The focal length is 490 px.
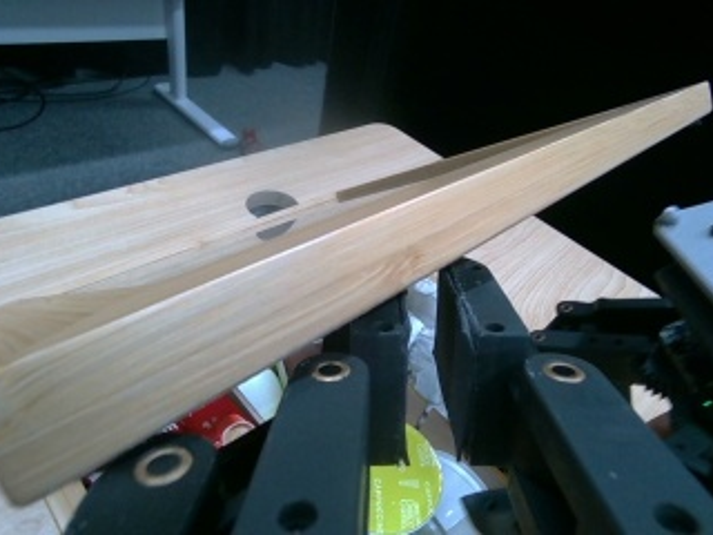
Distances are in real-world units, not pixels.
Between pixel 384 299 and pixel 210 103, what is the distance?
2.173 meters

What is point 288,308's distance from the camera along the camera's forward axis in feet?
0.224

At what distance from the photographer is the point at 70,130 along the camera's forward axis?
5.514ft

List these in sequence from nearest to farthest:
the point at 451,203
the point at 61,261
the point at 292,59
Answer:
the point at 451,203 < the point at 61,261 < the point at 292,59

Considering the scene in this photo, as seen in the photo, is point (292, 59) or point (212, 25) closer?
point (212, 25)

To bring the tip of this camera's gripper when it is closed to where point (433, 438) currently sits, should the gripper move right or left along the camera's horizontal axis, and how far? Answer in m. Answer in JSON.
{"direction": "right", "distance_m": 0.026}

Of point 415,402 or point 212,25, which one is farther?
point 212,25

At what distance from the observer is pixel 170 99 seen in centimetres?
192.8

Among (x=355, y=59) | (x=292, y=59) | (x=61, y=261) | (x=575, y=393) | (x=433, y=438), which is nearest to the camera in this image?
(x=575, y=393)

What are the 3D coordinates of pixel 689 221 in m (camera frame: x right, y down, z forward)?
(0.111, -0.015, 0.158)

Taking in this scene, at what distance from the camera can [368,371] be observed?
7.8 centimetres

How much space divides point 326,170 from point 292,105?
178.8cm

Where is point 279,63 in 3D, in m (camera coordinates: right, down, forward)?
(-0.392, -1.044, 2.483)

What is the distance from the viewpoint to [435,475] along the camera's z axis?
205 millimetres

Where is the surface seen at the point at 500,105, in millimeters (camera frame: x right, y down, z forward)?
(295, -332, 983)

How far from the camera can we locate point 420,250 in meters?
0.084

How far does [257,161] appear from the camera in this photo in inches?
20.06

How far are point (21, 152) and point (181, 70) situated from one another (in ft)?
2.083

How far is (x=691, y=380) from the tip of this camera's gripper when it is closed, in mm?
128

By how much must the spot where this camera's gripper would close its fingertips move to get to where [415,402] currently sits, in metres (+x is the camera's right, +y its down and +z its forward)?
(0.018, 0.062, 0.137)

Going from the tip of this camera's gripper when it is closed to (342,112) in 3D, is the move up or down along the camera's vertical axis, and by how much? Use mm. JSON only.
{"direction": "up", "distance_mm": 459}

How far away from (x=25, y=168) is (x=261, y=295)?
1.761m

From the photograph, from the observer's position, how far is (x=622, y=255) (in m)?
0.852

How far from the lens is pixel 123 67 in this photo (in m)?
2.058

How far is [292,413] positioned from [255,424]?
0.535 ft

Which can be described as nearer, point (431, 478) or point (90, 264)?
point (431, 478)
